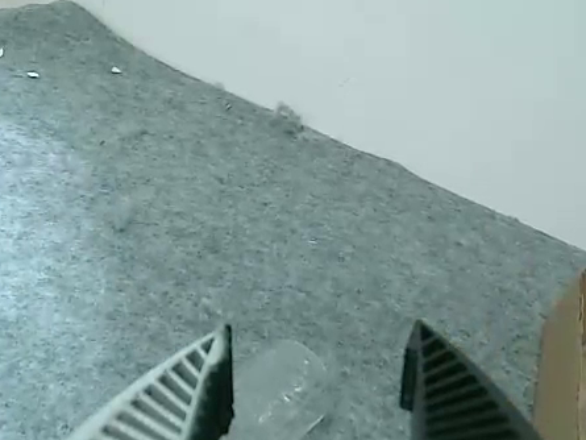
Of the surface at x=185, y=200 and the surface at x=178, y=287, the shallower in depth is the surface at x=178, y=287.
The surface at x=86, y=34 and the surface at x=325, y=339 differ in depth, and the closer of them is the surface at x=325, y=339.
Between the surface at x=150, y=186 and the surface at x=544, y=215, the one that comes first in depth is the surface at x=150, y=186.
The depth of the surface at x=537, y=124 is 46.2 centimetres.
In the real scene, the surface at x=86, y=34 and the surface at x=178, y=287 are separated by 33.9 centimetres, point to point.
